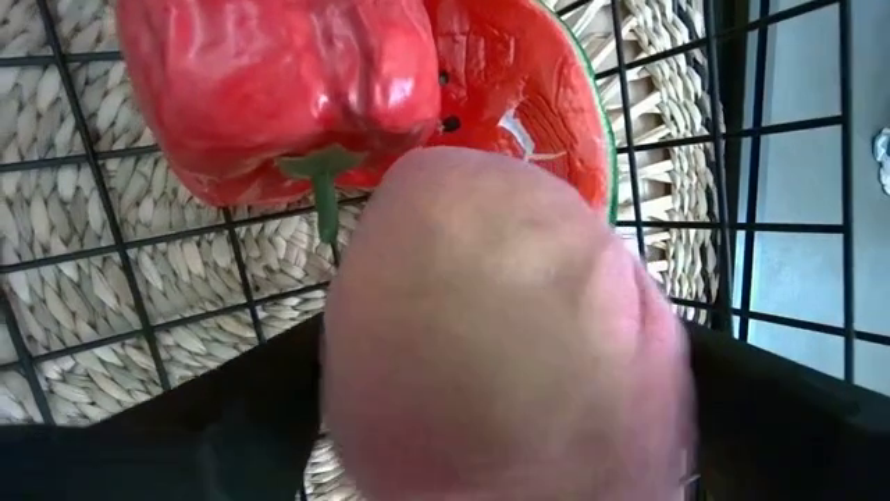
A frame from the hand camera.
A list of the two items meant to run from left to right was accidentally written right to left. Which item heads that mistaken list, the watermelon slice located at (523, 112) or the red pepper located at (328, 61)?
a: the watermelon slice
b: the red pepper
a: the watermelon slice
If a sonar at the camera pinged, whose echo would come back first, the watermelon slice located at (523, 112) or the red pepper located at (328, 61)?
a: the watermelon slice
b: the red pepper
b: the red pepper
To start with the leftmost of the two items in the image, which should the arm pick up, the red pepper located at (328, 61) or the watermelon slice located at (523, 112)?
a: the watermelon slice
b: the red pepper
b: the red pepper
